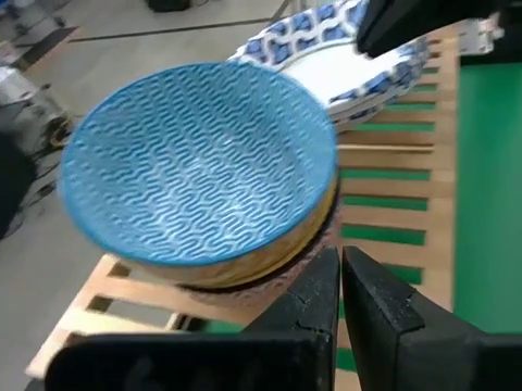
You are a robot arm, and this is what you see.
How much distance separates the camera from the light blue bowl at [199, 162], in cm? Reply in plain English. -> The light blue bowl at [199, 162] sits 19.8 cm from the camera.
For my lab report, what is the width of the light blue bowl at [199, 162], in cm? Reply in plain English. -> Edge to edge, the light blue bowl at [199, 162] spans 11.5 cm.
